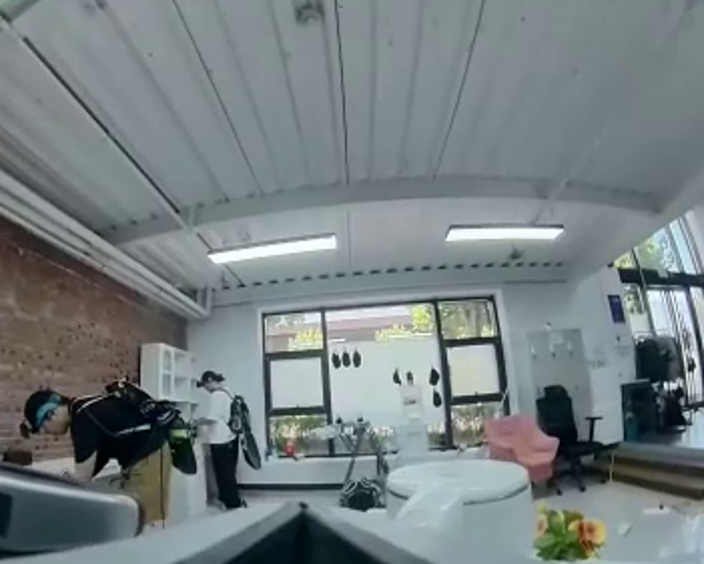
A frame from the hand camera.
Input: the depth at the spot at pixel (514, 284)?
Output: 431.8 cm
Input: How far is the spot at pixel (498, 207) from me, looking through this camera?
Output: 302.0 cm
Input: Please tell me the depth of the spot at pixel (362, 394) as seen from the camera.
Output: 400.6 cm
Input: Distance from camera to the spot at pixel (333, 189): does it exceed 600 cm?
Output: no
